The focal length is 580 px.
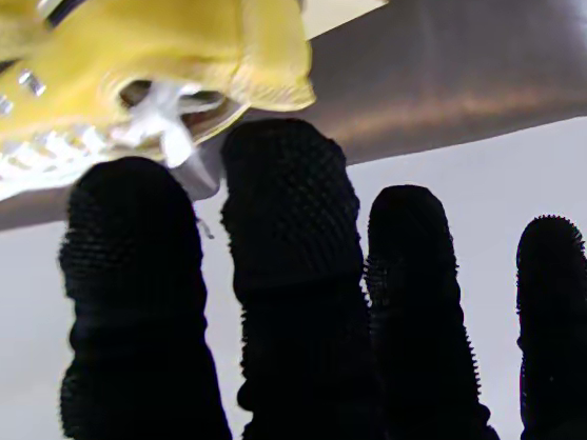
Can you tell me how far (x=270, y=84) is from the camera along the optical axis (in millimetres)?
175

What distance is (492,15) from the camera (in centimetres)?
49.1

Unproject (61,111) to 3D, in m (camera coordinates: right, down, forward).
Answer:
(-0.067, -0.033, 0.189)

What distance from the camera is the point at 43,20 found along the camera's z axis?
0.400ft

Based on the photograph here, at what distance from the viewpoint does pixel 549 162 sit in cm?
47.4

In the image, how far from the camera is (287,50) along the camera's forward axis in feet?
0.577

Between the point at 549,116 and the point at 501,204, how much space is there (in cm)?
9.6

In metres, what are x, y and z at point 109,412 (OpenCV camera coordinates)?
(-0.024, 0.026, 0.086)

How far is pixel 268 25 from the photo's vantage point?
0.564ft

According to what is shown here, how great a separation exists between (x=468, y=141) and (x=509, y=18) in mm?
127

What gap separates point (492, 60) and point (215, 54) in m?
0.387

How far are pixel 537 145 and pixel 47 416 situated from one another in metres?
0.425

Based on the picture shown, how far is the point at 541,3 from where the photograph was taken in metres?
0.495

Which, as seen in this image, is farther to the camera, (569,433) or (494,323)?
(494,323)

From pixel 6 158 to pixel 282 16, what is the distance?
109 mm

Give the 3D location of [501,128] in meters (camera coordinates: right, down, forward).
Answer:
(0.181, -0.080, 0.477)

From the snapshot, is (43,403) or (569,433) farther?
(43,403)

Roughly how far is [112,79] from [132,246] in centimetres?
10.1

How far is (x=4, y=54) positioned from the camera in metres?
0.120

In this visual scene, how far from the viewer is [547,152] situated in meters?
0.476
